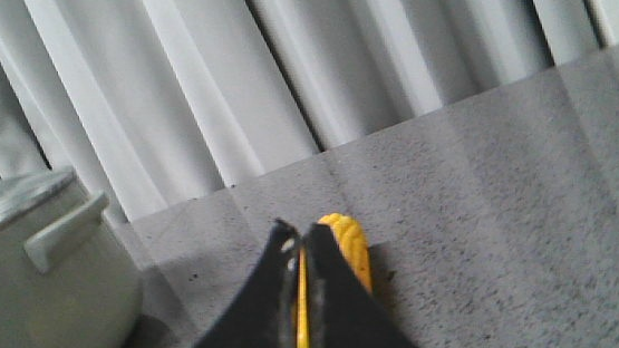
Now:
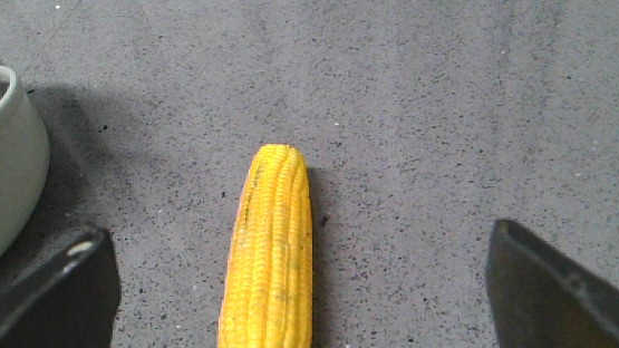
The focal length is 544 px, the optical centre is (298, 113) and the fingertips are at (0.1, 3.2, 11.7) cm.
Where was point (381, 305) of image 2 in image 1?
[453, 319]
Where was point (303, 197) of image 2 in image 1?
[357, 244]
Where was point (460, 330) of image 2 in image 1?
[540, 314]
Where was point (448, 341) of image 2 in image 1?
[529, 326]
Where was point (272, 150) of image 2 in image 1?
[326, 219]
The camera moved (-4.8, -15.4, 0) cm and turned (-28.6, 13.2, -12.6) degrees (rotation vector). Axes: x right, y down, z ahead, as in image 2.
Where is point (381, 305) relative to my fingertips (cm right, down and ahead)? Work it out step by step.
Match in image 1: (453, 319)
Lens distortion: small
Without the rotation = (453, 319) rotated by (28.6, -13.2, 12.6) degrees = (302, 50)
Shift in y = 50 - 305 = -255 px
Pixels from centre = 50 - 113 = -63 px
Depth = (focal length * move down - pixels from centre * move ahead) / shift = (544 * (-15.4) - (-63) * 0) / (-255) = (-8377.6 - 0) / (-255) = -8377.6 / (-255) = 32.9 cm
Right of the camera = (x - centre x) * depth / focal length = (381 - 298) * 32.9 / 544 = 5.0 cm
Down from the camera = (y - centre y) * depth / focal length = (305 - 113) * 32.9 / 544 = 11.6 cm
Offset = (right, down, depth) - fingertips = (5.0, 11.6, 32.9) - (0.1, 3.2, 11.7) = (4.9, 8.4, 21.2) cm
Would closing now pinch that exact spot? no
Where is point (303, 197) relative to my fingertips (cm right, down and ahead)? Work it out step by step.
Match in image 1: (357, 244)
Lens distortion: small
Without the rotation = (357, 244) rotated by (28.6, -13.2, 12.6) degrees = (230, -37)
Shift in y = -37 - 197 = -234 px
Pixels from centre = -37 - 113 = -150 px
Depth = (focal length * move down - pixels from centre * move ahead) / shift = (544 * (-15.4) - (-150) * 0) / (-234) = (-8377.6 - 0) / (-234) = -8377.6 / (-234) = 35.8 cm
Right of the camera = (x - centre x) * depth / focal length = (303 - 298) * 35.8 / 544 = 0.3 cm
Down from the camera = (y - centre y) * depth / focal length = (197 - 113) * 35.8 / 544 = 5.5 cm
Offset = (right, down, depth) - fingertips = (0.3, 5.5, 35.8) - (0.1, 3.2, 11.7) = (0.2, 2.3, 24.1) cm
Would closing now pinch that exact spot? no
